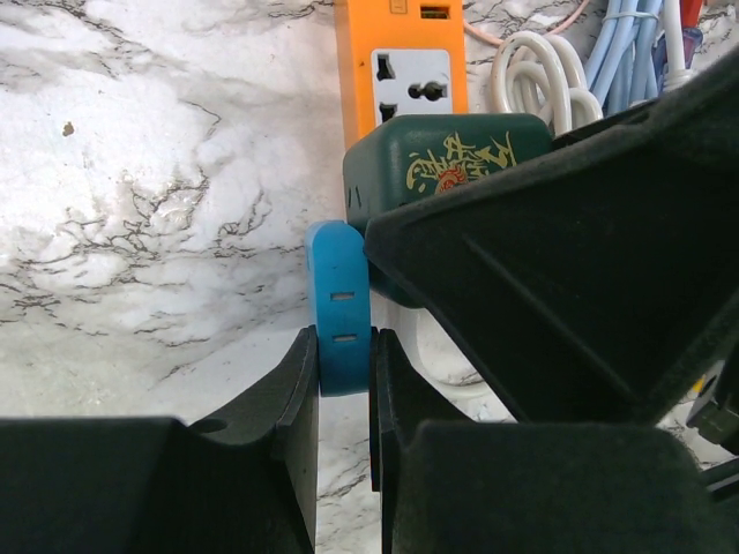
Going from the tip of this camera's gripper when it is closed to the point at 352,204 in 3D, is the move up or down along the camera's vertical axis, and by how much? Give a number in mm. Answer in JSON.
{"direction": "up", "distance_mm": 46}

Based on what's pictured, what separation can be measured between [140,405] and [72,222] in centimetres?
8.1

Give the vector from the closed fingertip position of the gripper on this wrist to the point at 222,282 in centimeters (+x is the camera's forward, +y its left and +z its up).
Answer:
(5.0, 6.0, 1.9)

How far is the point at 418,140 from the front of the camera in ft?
0.415

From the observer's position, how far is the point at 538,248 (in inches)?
3.48

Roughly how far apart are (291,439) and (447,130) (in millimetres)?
97

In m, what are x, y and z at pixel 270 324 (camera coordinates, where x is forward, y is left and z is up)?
(0.208, 0.047, -0.019)

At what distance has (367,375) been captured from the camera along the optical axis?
103 millimetres

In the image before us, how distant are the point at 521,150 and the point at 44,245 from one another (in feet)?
0.591

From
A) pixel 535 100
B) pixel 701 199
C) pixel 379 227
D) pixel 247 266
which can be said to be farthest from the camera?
pixel 535 100

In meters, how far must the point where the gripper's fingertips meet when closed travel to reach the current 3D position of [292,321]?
0.070

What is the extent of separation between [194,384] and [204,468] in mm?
176

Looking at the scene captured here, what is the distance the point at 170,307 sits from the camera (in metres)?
0.193

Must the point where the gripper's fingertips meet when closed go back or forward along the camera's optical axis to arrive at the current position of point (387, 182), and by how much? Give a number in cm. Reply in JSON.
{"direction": "back", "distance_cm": 2.1}

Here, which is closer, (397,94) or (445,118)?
(445,118)

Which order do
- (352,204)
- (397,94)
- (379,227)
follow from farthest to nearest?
(397,94) > (352,204) > (379,227)

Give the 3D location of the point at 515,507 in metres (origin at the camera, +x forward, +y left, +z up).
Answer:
(0.031, -0.010, -0.015)

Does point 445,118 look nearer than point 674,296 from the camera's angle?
No

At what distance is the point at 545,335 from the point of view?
93 mm

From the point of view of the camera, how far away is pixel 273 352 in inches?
8.26

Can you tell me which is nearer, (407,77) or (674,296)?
(674,296)

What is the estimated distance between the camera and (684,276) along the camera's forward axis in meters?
0.071

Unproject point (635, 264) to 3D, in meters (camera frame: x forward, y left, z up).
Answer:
(0.076, -0.044, 0.003)

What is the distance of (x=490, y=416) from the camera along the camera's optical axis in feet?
0.834

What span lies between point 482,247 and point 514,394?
0.034 metres

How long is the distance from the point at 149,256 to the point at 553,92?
0.198 metres

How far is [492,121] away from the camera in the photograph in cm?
13.2
